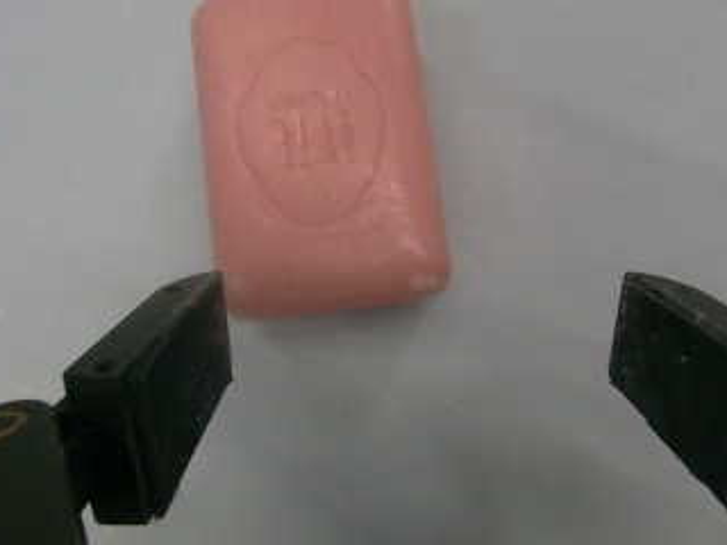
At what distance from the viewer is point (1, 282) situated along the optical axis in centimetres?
13.9

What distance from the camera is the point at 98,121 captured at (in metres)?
0.142

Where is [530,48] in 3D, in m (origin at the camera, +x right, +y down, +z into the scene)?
(0.046, -0.061, 0.133)

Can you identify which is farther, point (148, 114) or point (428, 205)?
point (148, 114)

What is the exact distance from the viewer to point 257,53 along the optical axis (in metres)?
0.112

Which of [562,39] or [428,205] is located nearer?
[428,205]

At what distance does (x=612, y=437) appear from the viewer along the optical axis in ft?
0.393

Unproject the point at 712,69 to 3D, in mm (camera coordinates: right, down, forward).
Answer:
(93, -54, 127)

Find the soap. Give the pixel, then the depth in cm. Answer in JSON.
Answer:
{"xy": [319, 160], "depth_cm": 10.8}

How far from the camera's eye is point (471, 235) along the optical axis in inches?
5.06

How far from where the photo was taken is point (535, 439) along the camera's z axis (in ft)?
0.399

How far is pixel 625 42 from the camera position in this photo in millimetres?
131

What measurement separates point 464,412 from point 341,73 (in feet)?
0.283

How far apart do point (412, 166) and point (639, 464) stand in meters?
0.091

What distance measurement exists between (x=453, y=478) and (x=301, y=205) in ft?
0.251

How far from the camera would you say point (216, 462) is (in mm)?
128
